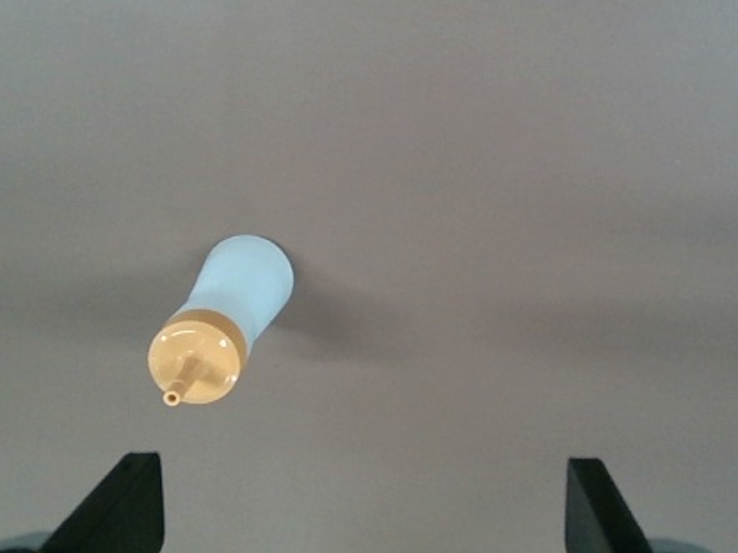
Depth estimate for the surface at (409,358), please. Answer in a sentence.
The camera is separated from the surface at (409,358) by 22.4 inches.
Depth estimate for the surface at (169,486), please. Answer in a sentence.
The camera is separated from the surface at (169,486) by 24.5 inches.
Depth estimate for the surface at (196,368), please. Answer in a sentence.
The camera is separated from the surface at (196,368) by 15.6 inches.
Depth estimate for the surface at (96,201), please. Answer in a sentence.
The camera is separated from the surface at (96,201) by 21.5 inches.
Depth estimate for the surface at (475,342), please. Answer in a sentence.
The camera is separated from the surface at (475,342) by 22.1 inches.
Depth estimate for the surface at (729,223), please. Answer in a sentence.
The camera is separated from the surface at (729,223) by 20.2 inches.
